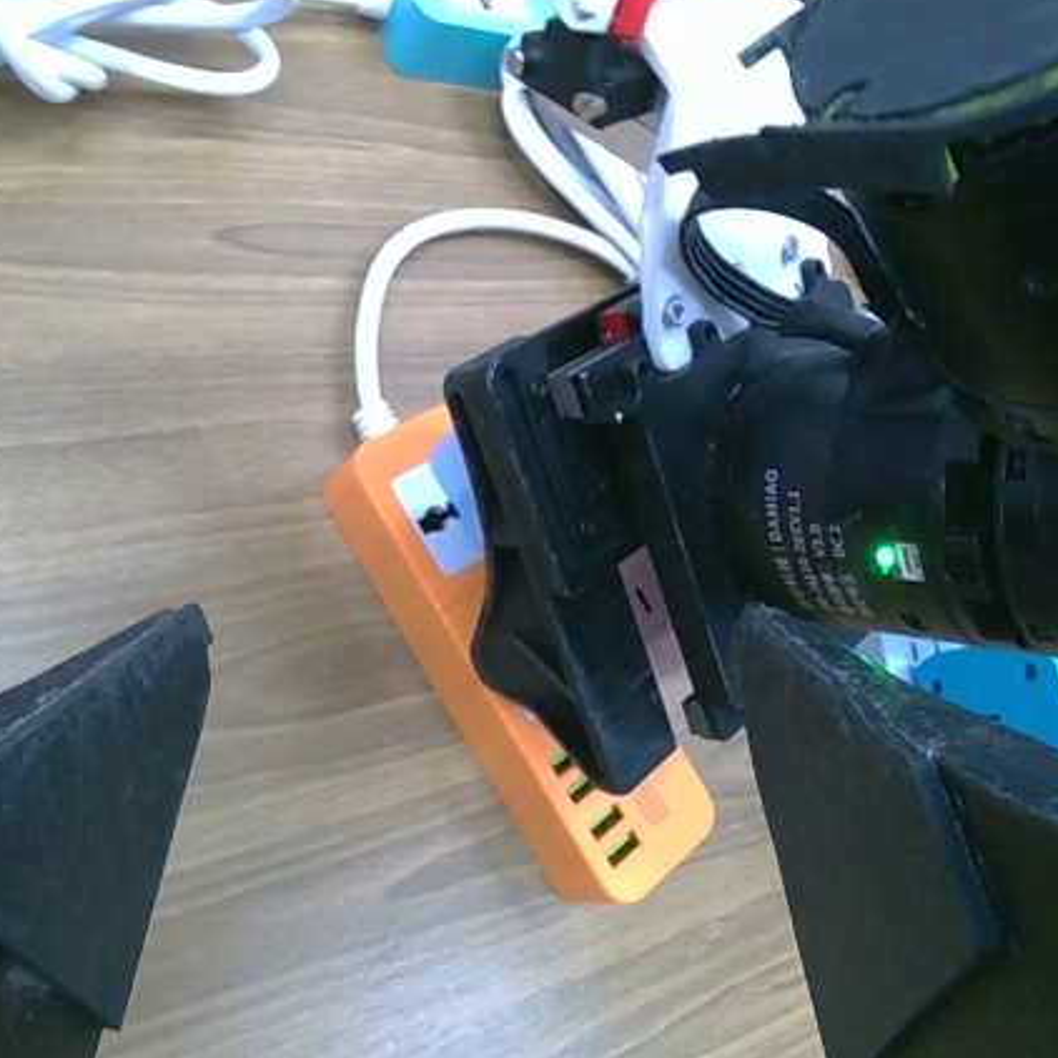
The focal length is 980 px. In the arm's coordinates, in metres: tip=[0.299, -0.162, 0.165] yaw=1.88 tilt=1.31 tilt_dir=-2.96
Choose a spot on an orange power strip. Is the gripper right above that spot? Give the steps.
Orange power strip: at (607, 848)
Going straight down, the gripper lands at: (253, 762)
Gap right in the picture ≈ 0.100 m
Gap up in the picture ≈ -0.022 m
Picture right, in the arm's axes = (cos(yaw), sin(yaw)) = (cos(1.88), sin(1.88)) = (-0.304, 0.953)
Picture up, in the arm's axes = (-sin(yaw), cos(yaw)) = (-0.953, -0.304)
Move = gap right · picture right + gap up · picture up = 0.100 · (-0.304, 0.953) + (-0.022) · (-0.953, -0.304) = (-0.009, 0.102) m
Target = tip + move = (0.299, -0.162) + (-0.009, 0.102) = (0.290, -0.060) m
Length of the move = √((-0.009)² + 0.102²) = 0.102 m
Lined up (within 0.02 m)? 0.102 ≥ 0.02, so no
